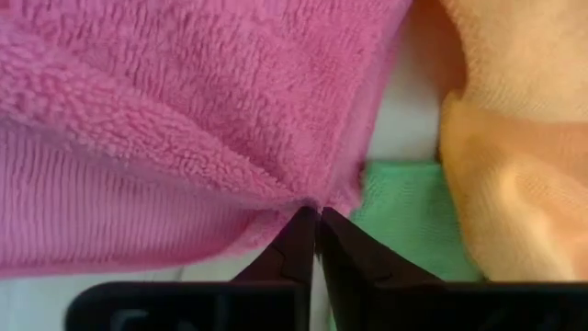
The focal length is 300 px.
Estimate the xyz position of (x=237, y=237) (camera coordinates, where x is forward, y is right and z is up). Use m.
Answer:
(0.117, -0.022, -0.028)

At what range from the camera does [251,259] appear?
122 millimetres

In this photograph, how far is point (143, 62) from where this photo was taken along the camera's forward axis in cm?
9.5

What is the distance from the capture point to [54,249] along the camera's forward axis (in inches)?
3.80

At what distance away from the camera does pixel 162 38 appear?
0.094m

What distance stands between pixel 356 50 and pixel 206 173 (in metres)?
0.074

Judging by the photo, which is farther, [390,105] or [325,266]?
[390,105]

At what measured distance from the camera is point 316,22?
0.361 ft

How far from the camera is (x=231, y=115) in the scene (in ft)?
0.348

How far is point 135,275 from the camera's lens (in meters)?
0.107

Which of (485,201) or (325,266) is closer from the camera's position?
(325,266)

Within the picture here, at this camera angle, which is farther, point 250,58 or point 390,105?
point 390,105

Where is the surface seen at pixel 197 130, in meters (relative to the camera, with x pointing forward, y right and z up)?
(0.104, -0.033, 0.013)

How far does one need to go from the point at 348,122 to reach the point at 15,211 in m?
0.117

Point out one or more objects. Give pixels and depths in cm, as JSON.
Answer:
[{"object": "green towel", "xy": [403, 211], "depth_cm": 13.8}, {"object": "pink hem", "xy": [184, 138], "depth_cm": 10.0}]

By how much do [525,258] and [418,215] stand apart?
42 mm

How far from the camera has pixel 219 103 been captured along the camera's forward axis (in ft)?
0.341

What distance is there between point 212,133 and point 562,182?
5.78 inches
